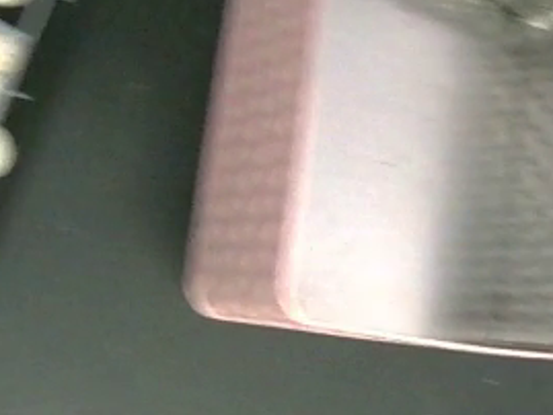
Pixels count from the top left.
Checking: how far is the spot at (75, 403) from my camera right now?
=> 25.4 centimetres
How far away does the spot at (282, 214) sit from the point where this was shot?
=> 24.9 centimetres
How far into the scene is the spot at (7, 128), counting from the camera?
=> 22.9 centimetres
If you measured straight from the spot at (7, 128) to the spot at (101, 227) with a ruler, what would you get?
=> 4.7 centimetres
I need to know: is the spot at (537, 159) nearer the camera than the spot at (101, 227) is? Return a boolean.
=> False
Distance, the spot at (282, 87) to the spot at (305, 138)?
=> 2.1 centimetres
